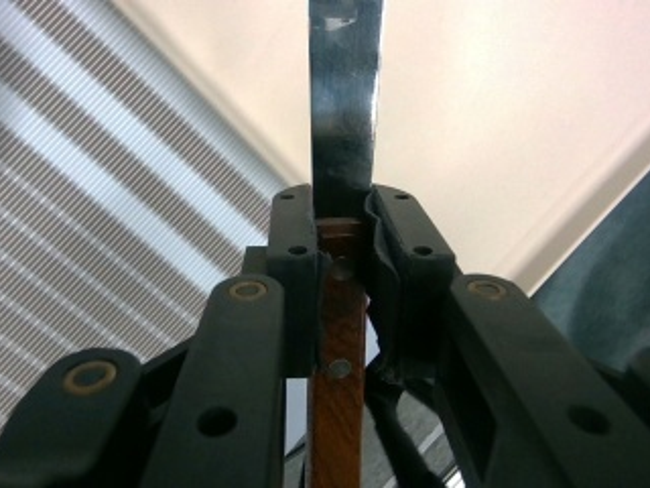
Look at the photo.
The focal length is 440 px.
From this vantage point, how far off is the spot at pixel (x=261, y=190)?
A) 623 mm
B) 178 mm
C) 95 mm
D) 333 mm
B) 178 mm
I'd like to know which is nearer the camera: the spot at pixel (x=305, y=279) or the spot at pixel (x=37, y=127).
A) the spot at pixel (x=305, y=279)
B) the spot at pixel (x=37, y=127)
A) the spot at pixel (x=305, y=279)
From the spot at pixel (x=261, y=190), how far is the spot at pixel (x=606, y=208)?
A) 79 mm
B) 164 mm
B) 164 mm
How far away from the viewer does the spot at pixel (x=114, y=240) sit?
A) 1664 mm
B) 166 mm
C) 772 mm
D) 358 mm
B) 166 mm
